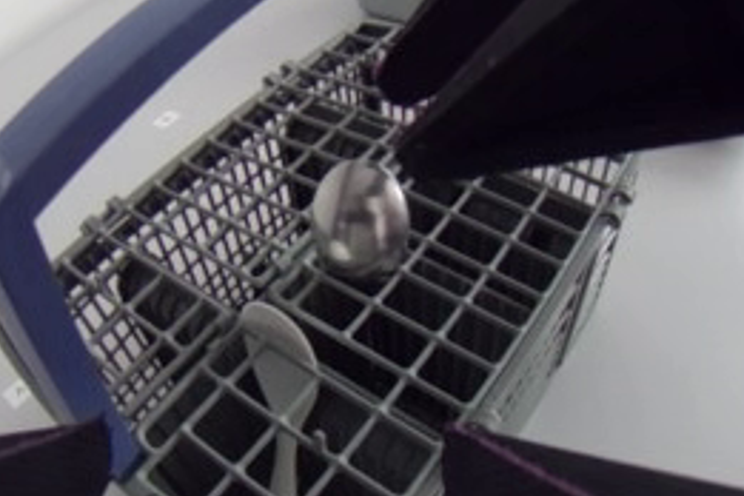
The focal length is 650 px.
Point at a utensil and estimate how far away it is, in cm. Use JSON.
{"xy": [357, 203], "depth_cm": 18.0}
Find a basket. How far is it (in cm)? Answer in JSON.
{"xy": [440, 343], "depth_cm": 17.3}
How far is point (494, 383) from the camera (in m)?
0.16
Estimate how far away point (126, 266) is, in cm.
21.2
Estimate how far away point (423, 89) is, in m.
0.15
